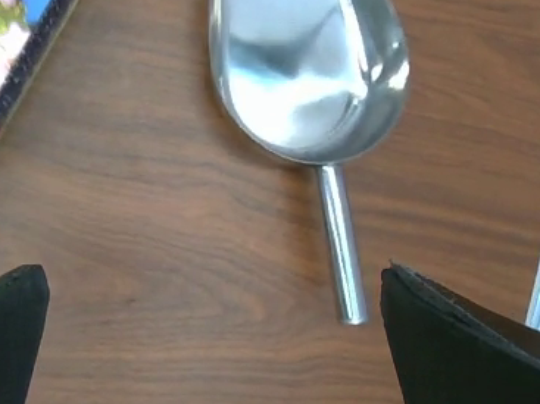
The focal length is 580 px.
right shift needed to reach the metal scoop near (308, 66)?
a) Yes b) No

a

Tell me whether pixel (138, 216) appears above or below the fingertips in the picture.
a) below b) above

b

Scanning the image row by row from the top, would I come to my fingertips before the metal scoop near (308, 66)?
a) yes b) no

b

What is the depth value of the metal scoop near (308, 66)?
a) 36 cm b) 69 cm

a

